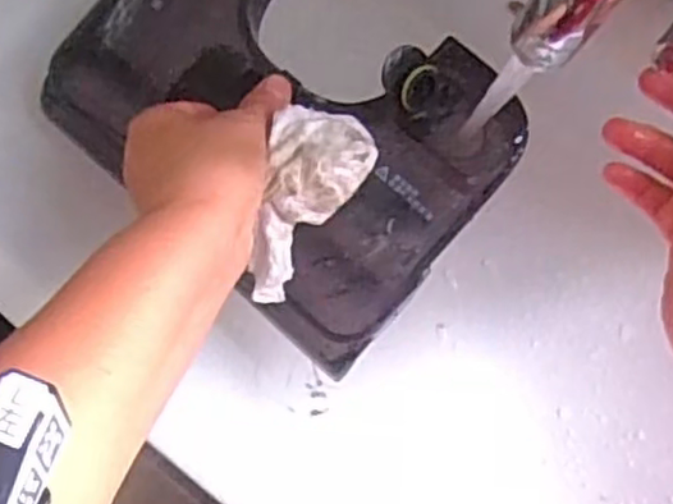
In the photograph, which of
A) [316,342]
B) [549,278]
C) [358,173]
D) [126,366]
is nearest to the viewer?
[126,366]

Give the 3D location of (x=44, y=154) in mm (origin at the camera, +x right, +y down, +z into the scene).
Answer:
(-194, -65, 559)

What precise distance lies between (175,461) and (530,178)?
1.067 ft

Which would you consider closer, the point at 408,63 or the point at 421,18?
the point at 408,63

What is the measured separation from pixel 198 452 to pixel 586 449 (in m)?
0.252

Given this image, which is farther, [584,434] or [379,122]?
[584,434]

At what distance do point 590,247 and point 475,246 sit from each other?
0.266 feet

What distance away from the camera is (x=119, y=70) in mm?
507

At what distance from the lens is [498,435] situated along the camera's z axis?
22.73 inches

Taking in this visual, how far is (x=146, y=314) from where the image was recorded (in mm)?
339

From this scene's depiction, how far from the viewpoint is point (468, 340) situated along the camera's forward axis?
61.9cm

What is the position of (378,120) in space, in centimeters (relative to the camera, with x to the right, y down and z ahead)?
(2.3, -7.2, 47.2)

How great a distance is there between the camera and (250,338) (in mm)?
581

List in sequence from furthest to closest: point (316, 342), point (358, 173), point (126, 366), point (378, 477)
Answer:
point (378, 477) > point (316, 342) > point (358, 173) > point (126, 366)

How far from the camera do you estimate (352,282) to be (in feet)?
1.522

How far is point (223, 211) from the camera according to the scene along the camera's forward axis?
0.377m

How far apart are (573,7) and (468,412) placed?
14.28 inches

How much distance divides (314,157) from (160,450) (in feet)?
0.668

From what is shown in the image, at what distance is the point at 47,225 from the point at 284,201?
199mm

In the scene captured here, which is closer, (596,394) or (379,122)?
(379,122)

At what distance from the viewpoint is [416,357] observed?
0.616 meters

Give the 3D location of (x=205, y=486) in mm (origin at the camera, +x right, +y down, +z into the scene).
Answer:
(-79, 141, 501)

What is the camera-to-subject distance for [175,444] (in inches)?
19.92
